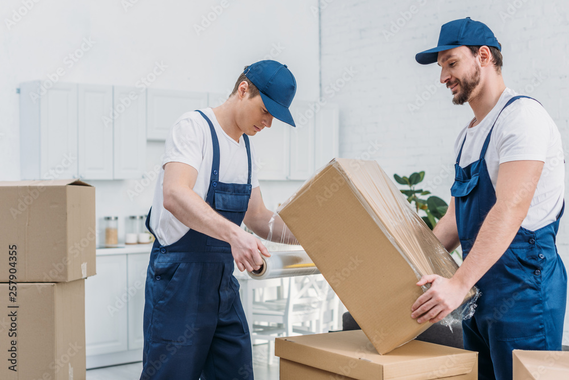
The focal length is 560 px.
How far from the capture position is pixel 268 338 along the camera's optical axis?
396 cm

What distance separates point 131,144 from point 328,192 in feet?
11.6

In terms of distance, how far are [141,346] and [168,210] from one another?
10.1 feet

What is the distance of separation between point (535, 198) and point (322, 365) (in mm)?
731

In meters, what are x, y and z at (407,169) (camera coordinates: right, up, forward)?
(1.16, 0.19, 5.26)

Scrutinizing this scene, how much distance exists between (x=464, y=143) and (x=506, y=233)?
1.27 ft

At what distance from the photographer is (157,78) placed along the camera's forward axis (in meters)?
5.10

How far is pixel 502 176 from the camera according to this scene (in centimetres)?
144

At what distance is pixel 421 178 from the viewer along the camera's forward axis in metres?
4.20

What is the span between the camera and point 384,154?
5457 millimetres

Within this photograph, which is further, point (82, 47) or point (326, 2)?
point (326, 2)

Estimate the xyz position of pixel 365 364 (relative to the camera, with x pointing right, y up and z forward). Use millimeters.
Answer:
(186, -400, 1287)

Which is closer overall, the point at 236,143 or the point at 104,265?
the point at 236,143

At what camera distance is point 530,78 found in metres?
4.27

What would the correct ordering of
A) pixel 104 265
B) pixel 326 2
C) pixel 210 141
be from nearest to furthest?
1. pixel 210 141
2. pixel 104 265
3. pixel 326 2

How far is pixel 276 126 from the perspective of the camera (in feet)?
17.9

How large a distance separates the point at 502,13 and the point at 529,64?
19.5 inches

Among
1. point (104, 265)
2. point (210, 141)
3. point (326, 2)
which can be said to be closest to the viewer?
point (210, 141)

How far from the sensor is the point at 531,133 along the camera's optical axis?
144 centimetres

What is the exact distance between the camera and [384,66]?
5438mm

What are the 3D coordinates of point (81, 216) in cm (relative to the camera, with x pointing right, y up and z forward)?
(-60, -8, 165)

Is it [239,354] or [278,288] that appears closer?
[239,354]

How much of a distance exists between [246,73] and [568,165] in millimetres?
3140
